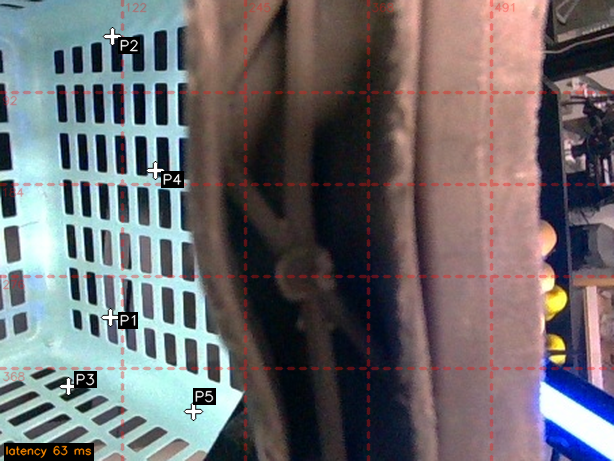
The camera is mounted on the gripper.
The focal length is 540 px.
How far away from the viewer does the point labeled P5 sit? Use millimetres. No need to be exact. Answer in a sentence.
The point labeled P5 sits about 291 mm away.
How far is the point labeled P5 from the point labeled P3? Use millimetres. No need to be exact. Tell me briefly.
About 80 mm apart.
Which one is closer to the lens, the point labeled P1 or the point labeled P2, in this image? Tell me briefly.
Looks like the point labeled P2.
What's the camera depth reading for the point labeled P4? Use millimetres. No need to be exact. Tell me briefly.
Depth: 282 mm.
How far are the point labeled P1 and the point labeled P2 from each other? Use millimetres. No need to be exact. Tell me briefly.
Roughly 160 mm.
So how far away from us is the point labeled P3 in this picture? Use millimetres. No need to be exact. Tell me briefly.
Looks like 311 mm.
